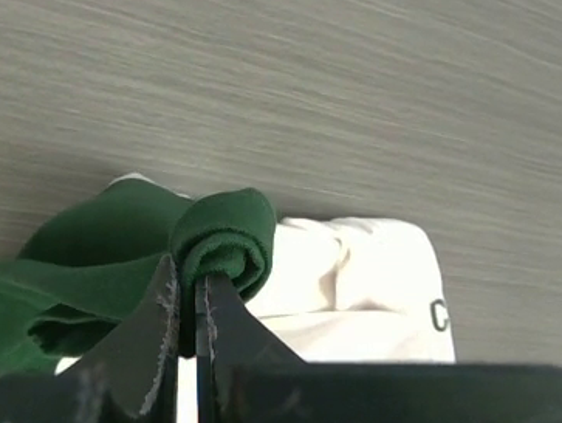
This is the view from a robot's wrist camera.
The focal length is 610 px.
Please report the distance between the lens and the green fabric at 220,233. Answer in a sentence.

The depth of the green fabric at 220,233 is 144 mm.

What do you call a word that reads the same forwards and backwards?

It is called a palindrome.

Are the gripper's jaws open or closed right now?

They are closed, pinching something between their tips.

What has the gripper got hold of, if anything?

a piece of green fabric

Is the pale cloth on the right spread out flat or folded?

It looks folded.

